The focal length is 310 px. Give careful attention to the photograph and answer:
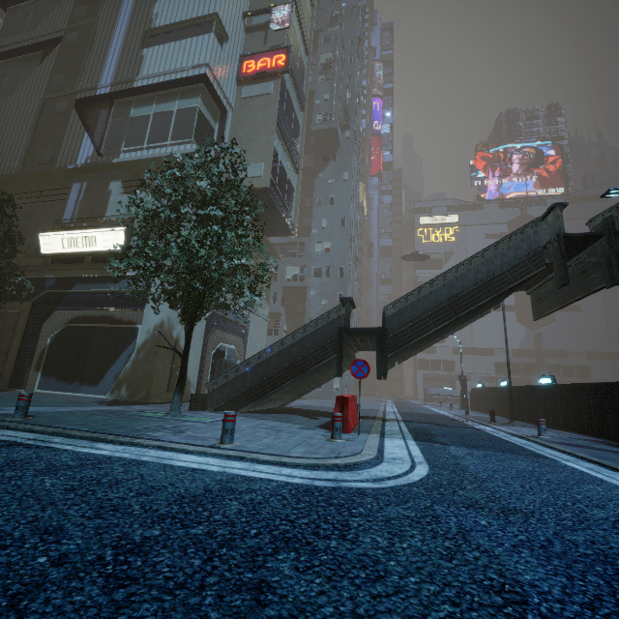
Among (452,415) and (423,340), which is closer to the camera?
(423,340)

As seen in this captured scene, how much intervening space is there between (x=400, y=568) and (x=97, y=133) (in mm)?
24478

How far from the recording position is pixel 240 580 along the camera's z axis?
1.85 m

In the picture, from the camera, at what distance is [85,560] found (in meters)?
1.95

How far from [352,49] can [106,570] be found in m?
54.3

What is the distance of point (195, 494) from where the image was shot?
10.4 ft

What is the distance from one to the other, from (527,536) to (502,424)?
14.5 meters

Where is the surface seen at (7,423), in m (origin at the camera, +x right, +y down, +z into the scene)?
(-6.15, 2.31, 6.30)

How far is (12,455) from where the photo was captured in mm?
4148

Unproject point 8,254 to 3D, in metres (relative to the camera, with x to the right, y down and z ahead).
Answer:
(-12.94, -2.35, 13.29)

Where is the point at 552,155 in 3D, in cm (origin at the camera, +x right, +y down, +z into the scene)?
(5958, -3779, 7581)

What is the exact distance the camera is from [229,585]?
1.80 meters

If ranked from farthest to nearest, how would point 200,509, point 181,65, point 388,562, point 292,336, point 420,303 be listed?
point 181,65 → point 292,336 → point 420,303 → point 200,509 → point 388,562

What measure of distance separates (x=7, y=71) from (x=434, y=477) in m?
36.5

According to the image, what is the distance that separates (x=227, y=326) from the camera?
19250 mm

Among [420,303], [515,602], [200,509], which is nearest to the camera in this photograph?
[515,602]

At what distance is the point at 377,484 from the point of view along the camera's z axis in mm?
3957

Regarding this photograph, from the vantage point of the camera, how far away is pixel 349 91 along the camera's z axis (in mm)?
39875

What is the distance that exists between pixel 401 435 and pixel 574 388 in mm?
9845

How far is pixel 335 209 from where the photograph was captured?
36.1 metres

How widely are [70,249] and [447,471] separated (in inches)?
717

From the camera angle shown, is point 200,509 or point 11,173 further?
point 11,173

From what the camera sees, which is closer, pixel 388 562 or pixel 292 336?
pixel 388 562
